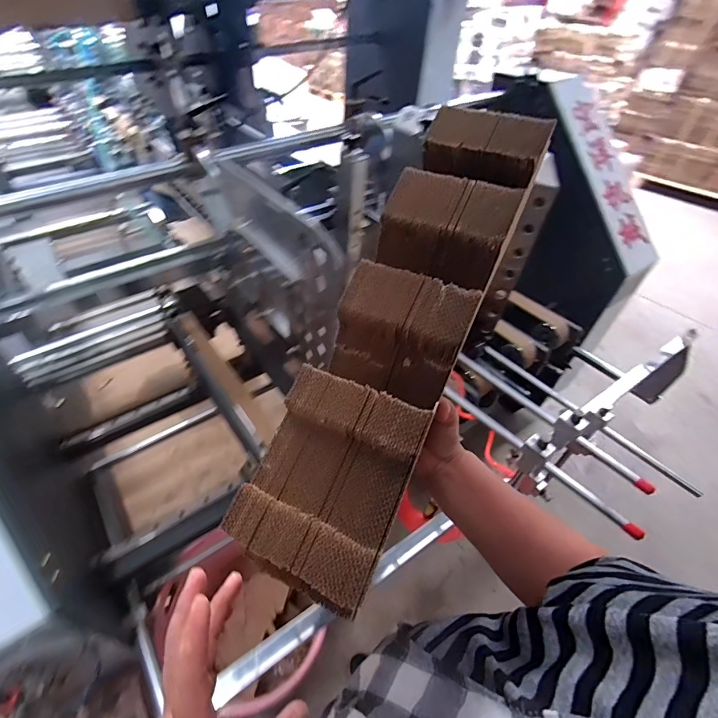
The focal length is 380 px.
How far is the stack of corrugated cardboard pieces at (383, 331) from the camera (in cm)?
27.3
